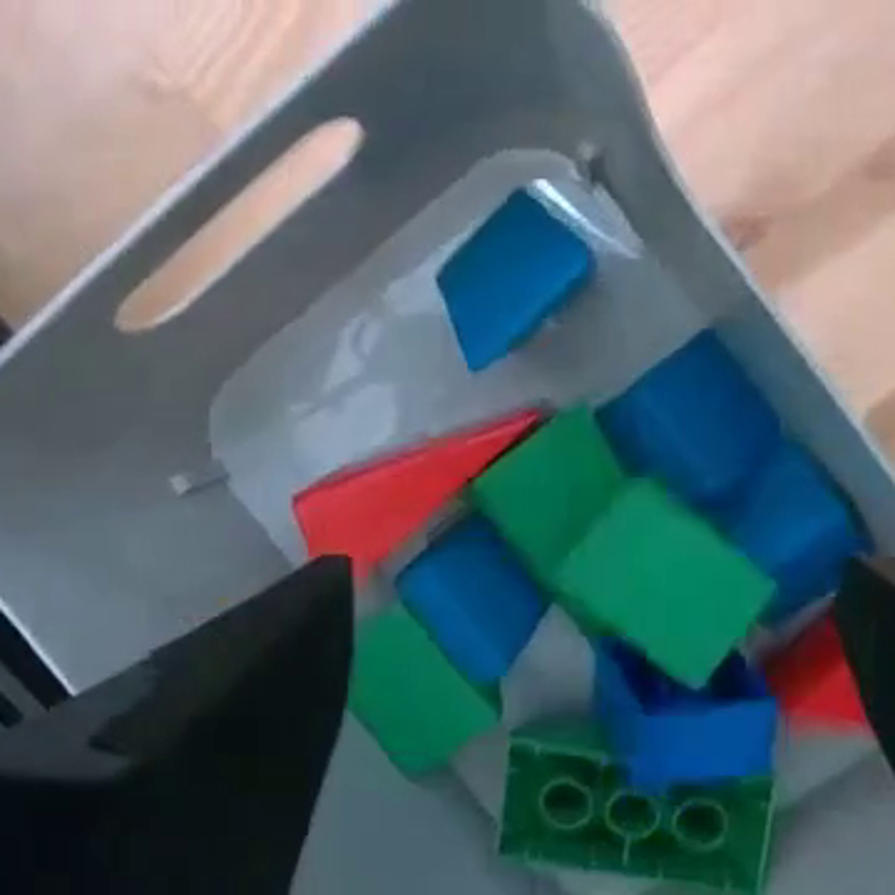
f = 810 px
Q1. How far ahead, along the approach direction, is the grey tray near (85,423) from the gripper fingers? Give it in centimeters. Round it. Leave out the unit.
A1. 6

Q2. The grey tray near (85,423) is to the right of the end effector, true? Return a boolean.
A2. false

